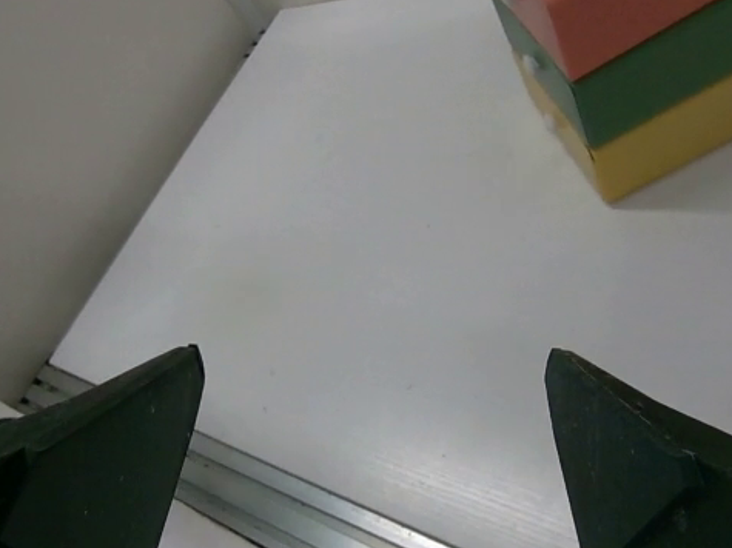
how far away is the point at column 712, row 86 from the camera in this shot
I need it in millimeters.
460 mm
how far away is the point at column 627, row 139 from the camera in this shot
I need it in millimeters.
480 mm
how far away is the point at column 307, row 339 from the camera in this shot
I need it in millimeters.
633 mm
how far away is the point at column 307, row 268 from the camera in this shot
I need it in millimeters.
689 mm
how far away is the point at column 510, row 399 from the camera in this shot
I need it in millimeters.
489 mm
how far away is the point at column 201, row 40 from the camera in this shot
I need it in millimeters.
1040 mm
